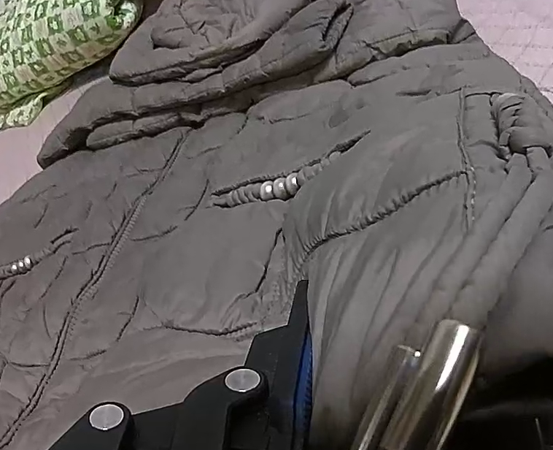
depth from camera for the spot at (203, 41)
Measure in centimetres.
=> It's roughly 42.9cm from the lens.
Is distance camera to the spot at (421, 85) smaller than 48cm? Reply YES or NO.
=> YES
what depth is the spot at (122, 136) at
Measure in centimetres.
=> Maybe 44.2cm.
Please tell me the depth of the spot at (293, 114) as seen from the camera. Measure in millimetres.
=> The depth is 331mm.
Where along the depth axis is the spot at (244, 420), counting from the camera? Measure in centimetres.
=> Its depth is about 7.6cm.
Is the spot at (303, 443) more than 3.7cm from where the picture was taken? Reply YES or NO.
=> YES
